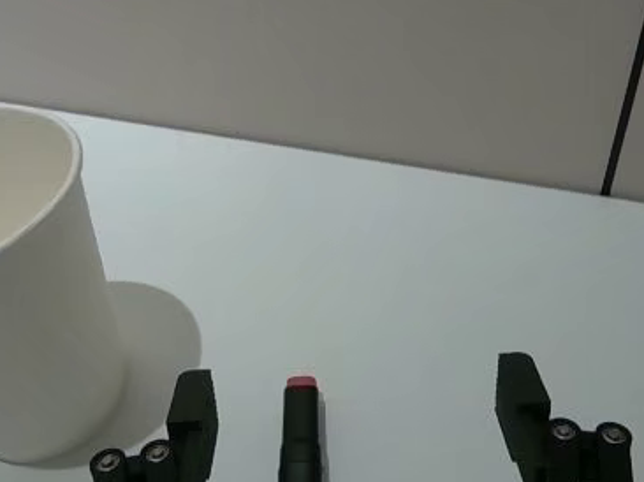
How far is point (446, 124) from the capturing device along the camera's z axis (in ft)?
1.169

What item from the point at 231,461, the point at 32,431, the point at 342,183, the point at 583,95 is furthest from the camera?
the point at 342,183

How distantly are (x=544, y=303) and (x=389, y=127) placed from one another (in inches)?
4.89

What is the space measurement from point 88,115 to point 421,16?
0.784 feet

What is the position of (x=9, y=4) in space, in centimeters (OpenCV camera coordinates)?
(-18.5, -14.0, 40.2)

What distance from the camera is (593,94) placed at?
315 mm

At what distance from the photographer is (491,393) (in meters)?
0.287

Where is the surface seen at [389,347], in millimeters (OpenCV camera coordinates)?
(29, 46, 305)

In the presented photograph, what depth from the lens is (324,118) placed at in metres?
0.383

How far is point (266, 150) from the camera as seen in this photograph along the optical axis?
0.411m

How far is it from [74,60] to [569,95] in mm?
288

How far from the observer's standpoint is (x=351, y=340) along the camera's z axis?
30.9 cm

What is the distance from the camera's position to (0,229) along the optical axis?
10.53 inches

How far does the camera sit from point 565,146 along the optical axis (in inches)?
13.42

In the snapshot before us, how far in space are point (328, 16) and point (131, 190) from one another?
0.152 metres

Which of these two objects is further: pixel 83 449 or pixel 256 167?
pixel 256 167

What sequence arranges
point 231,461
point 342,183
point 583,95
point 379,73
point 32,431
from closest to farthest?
1. point 32,431
2. point 231,461
3. point 583,95
4. point 379,73
5. point 342,183

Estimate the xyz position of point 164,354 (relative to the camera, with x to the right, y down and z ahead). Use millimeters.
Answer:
(-69, 49, 311)

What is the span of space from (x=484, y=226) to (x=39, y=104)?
0.302m

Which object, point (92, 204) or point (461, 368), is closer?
point (461, 368)

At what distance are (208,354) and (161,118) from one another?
0.181 m

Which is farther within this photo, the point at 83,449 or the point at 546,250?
the point at 546,250

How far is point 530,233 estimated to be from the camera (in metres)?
0.340
